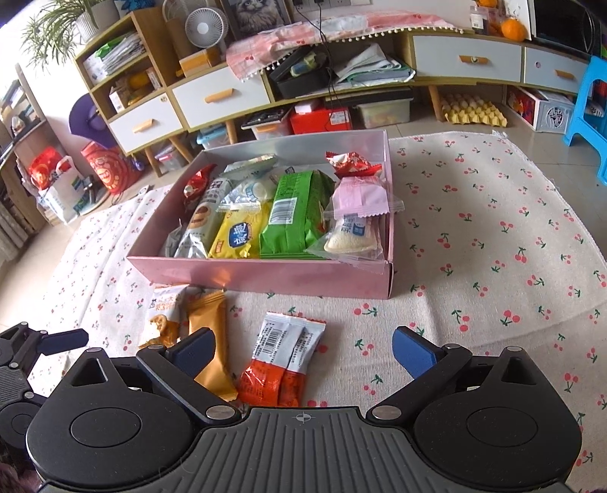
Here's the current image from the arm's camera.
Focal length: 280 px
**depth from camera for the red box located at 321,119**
Approximately 97.3 cm.

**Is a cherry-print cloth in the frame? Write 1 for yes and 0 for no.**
1

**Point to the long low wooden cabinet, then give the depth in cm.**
358,90, 86.2 cm

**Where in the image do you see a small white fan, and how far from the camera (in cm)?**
206,27, 75.9 cm

